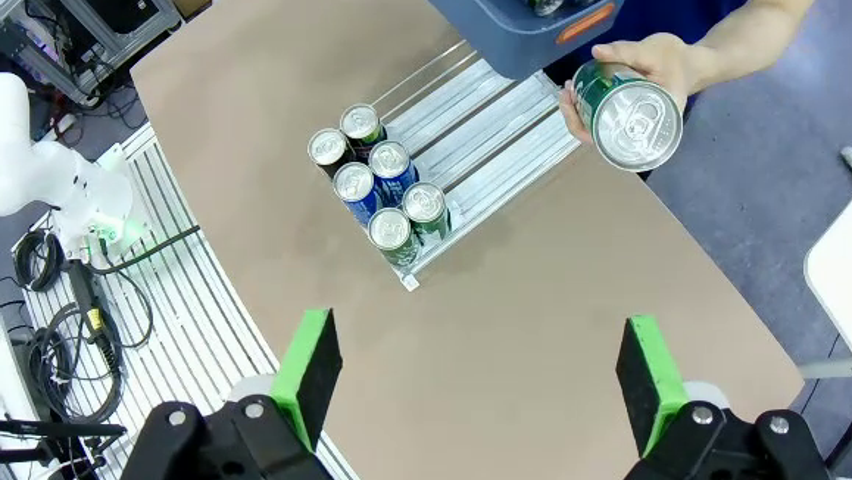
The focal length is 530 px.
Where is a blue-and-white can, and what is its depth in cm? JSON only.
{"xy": [390, 164], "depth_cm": 65.4}
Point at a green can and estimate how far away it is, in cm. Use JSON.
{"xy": [393, 237], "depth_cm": 62.4}
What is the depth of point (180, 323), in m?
0.857
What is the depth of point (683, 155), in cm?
177.7
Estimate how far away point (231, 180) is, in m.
0.807
